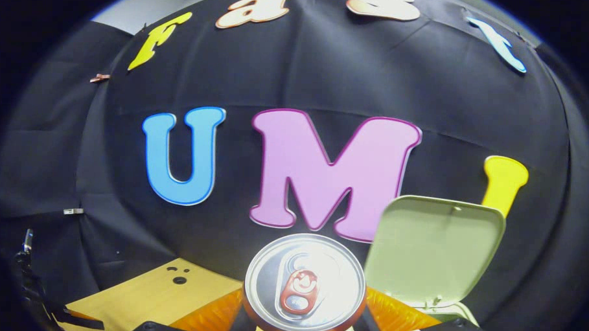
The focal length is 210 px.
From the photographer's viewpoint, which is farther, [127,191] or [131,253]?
[131,253]

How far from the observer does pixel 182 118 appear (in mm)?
507

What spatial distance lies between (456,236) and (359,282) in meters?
0.202

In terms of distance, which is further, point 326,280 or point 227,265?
point 227,265

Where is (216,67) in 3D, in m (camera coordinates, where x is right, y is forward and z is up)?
(-0.205, 0.475, 0.306)

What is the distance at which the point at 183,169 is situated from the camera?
20.85 inches

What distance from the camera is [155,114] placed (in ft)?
1.658

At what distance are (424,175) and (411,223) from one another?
209 mm

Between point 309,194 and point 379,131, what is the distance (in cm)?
21.1

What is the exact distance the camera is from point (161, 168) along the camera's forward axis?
21.12 inches

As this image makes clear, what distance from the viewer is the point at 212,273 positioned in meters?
0.686

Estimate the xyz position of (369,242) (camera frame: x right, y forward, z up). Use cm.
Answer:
(16.9, 41.3, -19.0)

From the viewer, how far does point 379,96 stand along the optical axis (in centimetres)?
38.0

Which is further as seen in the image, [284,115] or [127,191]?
[127,191]

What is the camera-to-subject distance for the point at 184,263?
2.389 ft

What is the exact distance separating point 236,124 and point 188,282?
0.659m

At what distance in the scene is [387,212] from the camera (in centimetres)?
21.8

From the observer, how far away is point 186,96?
0.497m

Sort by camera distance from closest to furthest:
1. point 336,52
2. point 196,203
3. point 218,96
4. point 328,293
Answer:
1. point 328,293
2. point 336,52
3. point 218,96
4. point 196,203

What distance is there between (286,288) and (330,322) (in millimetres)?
28

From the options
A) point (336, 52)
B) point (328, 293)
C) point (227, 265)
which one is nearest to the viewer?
point (328, 293)

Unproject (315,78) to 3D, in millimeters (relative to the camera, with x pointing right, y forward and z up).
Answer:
(44, 417, 218)

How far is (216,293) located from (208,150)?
0.535 meters
